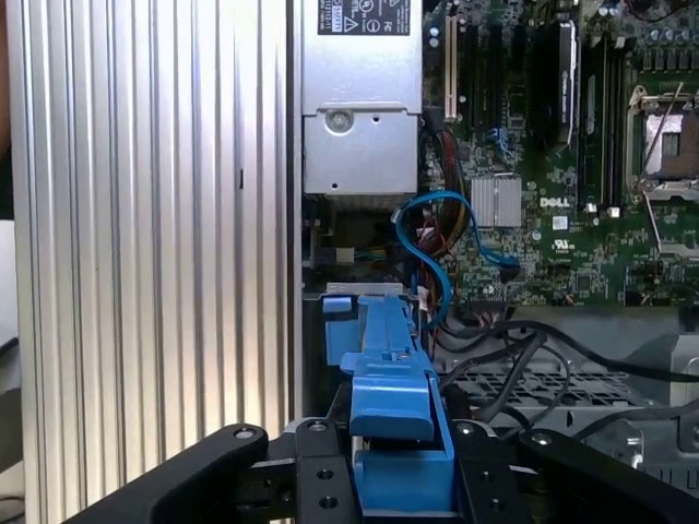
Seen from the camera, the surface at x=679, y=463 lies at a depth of thirty-one centimetres.
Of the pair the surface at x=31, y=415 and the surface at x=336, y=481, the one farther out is the surface at x=31, y=415.
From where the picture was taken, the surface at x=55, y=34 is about forty centimetres away.
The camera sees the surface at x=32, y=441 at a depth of forty-one centimetres.
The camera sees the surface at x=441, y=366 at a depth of thirty-nine centimetres.
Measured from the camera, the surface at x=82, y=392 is forty-one centimetres away.
